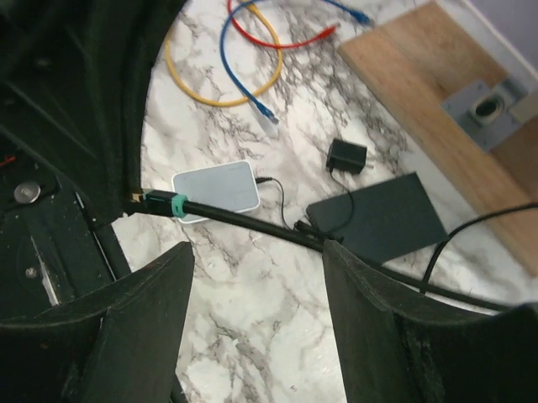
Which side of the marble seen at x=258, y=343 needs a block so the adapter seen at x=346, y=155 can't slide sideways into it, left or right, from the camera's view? right
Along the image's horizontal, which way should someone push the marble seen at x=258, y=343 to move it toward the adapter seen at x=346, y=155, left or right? right
